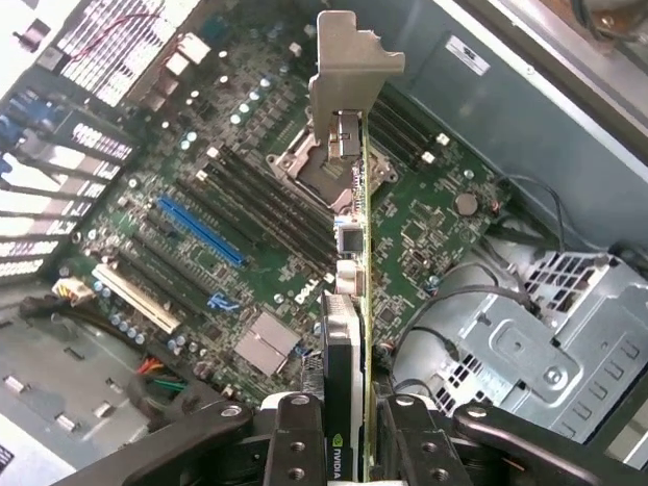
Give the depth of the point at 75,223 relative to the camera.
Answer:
Maybe 35.5 centimetres.
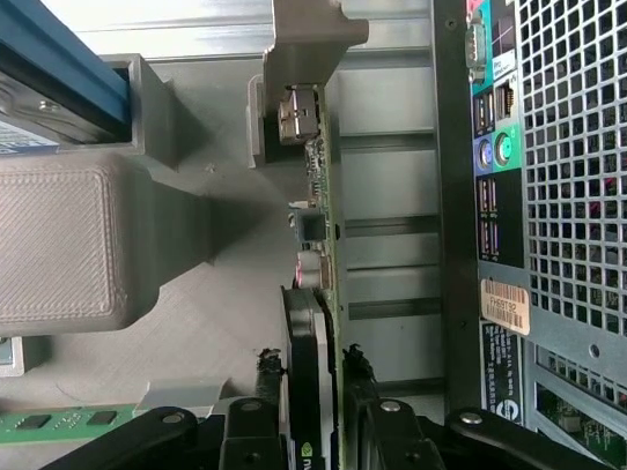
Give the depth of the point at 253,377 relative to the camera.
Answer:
Maybe 21.2 centimetres.
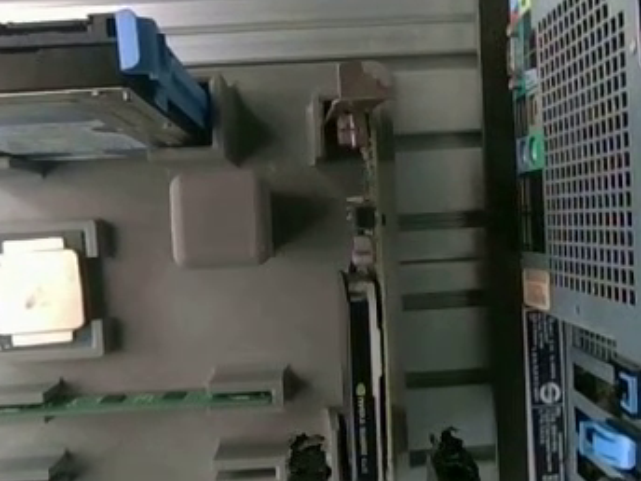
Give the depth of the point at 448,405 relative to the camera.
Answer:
Maybe 36.7 centimetres.
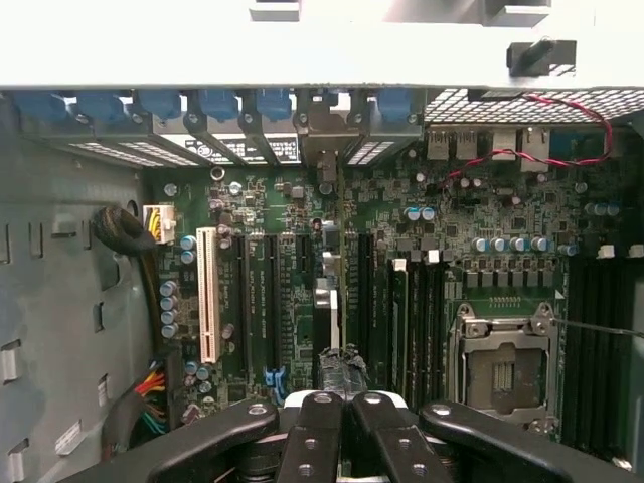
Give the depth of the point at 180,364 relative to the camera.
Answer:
Maybe 25.7 centimetres.
